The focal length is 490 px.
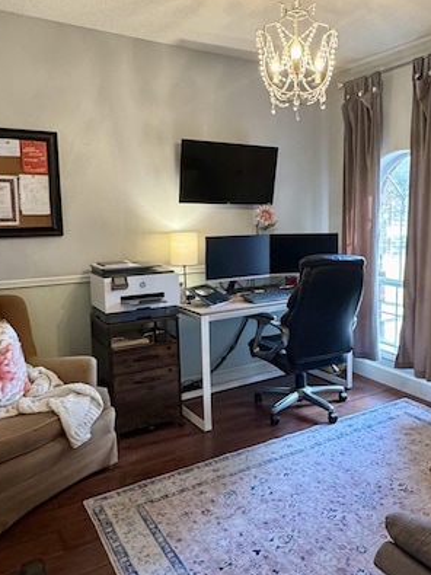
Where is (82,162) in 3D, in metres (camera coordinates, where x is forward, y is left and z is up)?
(3.45, 0.84, 0.85)

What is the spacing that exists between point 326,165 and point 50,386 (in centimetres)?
286

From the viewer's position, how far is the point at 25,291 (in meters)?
3.42

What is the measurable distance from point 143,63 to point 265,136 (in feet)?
3.51

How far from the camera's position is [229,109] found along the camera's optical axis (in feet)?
12.5

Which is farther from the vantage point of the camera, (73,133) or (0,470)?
(73,133)

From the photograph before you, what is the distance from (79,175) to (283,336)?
1.76 meters

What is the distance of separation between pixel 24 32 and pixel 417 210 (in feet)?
9.18

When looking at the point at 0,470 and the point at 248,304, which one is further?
the point at 248,304

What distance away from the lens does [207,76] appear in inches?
146

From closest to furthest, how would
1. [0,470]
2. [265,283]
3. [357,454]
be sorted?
1. [0,470]
2. [357,454]
3. [265,283]

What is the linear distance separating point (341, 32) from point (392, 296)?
6.68 ft

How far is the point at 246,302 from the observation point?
3442 mm

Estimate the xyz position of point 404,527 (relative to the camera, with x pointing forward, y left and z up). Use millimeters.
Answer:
(1231, -500, -626)

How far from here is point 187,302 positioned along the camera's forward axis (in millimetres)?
3563

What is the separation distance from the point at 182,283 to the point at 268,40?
204cm

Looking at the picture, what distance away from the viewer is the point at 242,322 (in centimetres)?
396

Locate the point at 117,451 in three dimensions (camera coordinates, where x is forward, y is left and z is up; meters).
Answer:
(2.99, 0.52, -0.93)

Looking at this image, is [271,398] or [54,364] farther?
[271,398]

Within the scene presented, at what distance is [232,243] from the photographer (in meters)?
3.72

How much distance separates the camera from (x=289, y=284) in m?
3.93

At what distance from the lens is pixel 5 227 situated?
10.9 feet

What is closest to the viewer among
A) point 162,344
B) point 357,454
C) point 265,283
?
point 357,454
